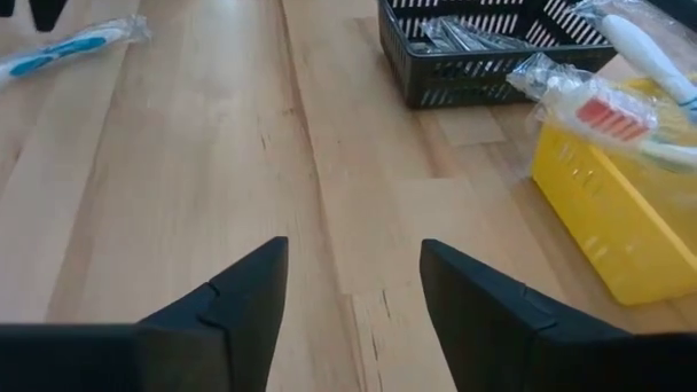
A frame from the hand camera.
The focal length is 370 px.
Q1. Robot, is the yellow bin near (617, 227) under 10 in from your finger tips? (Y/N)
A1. Y

